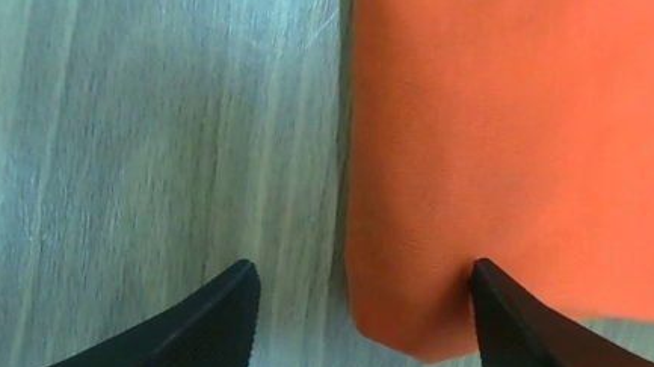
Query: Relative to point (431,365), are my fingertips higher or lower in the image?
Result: higher
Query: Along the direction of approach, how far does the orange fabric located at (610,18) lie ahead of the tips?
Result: 65mm
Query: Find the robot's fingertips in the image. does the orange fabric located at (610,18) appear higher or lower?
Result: higher
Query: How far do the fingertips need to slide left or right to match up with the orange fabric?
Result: 70mm to the right
